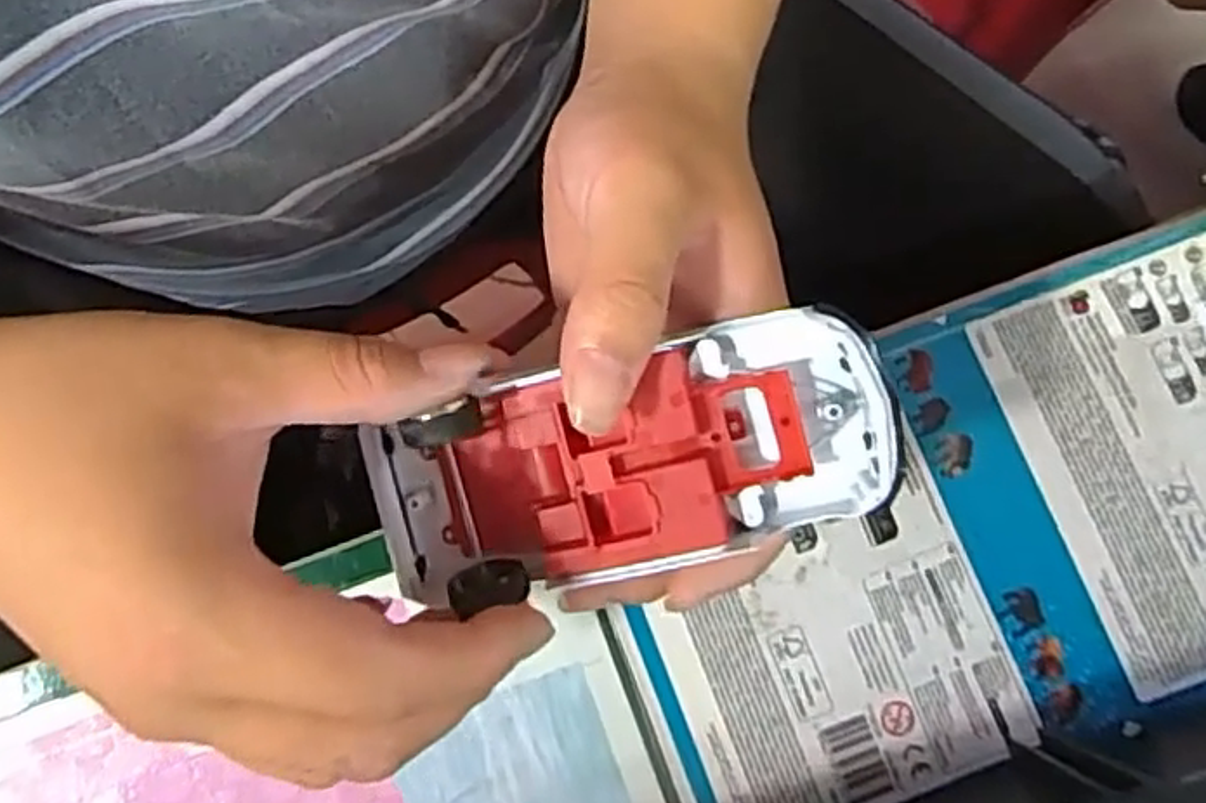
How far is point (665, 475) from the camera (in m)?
0.239
